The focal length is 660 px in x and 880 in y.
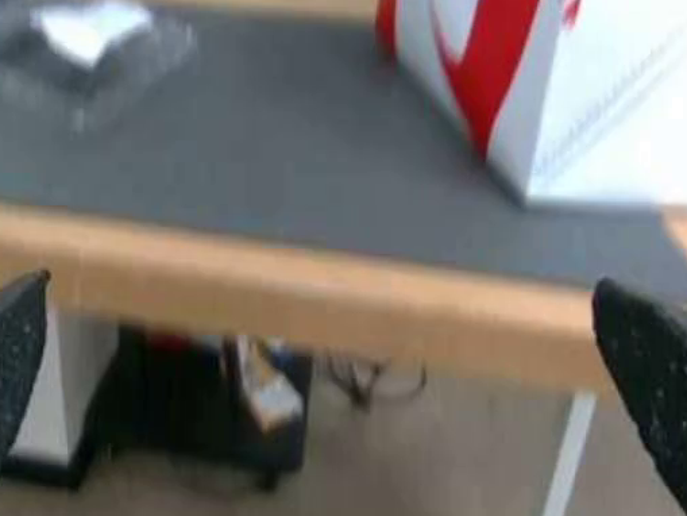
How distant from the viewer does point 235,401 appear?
1310 mm

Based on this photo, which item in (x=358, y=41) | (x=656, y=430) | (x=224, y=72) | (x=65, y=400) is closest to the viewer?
(x=656, y=430)

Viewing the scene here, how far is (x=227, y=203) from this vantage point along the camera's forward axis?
295 mm

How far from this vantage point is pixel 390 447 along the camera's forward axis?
1425 millimetres

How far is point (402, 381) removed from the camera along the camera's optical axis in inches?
62.76

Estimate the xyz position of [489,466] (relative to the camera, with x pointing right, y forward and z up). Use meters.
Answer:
(0.303, 1.432, -0.336)

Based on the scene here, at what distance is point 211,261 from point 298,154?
10.6cm

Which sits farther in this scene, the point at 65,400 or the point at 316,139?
the point at 65,400

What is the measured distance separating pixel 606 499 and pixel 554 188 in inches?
48.40

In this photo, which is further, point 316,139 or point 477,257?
point 316,139

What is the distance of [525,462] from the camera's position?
57.38 inches

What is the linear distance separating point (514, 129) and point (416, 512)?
105.8 centimetres

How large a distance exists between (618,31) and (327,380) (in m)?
1.300

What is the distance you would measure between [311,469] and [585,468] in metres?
0.595

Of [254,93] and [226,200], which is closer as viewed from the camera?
[226,200]

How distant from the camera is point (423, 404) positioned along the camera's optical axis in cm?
155.4

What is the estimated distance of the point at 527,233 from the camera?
30.2cm

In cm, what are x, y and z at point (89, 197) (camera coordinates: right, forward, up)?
(-11.5, 28.3, 2.0)

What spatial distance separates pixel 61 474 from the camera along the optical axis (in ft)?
3.885

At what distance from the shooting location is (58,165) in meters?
0.308

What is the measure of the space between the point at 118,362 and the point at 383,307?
1232 mm

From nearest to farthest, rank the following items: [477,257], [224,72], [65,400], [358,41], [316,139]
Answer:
[477,257] → [316,139] → [224,72] → [358,41] → [65,400]

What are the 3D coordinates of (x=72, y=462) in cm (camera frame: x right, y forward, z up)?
(-51.7, 118.3, -29.4)
